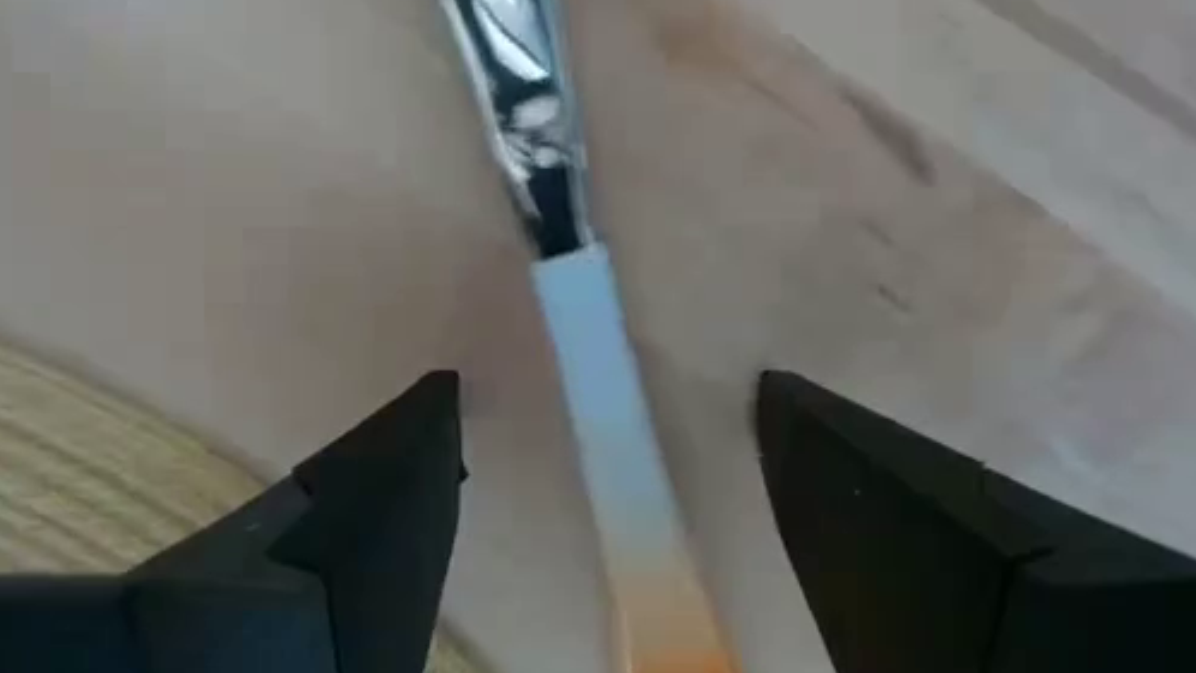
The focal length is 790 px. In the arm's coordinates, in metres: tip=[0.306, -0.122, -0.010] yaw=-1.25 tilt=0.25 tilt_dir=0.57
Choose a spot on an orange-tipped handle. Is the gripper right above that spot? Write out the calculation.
Orange-tipped handle: pixel (587, 395)
Going straight down, the gripper lands at: (622, 411)
Error right in the image ≈ -0.004 m
Error up in the image ≈ 0.003 m
Image right, in the arm's axes = (cos(yaw), sin(yaw)) = (cos(-1.25), sin(-1.25)) = (0.315, -0.949)
Image up, in the arm's axes = (-sin(yaw), cos(yaw)) = (0.949, 0.315)
Move = error right × image right + error up × image up = -0.004 × (0.315, -0.949) + 0.003 × (0.949, 0.315) = (0.002, 0.005) m
Goal = tip + move = (0.306, -0.122) + (0.002, 0.005) = (0.308, -0.117) m
Distance to move = √(0.002² + 0.005²) = 0.005 m
Lined up (within 0.02 m)? 0.005 < 0.02, so yes
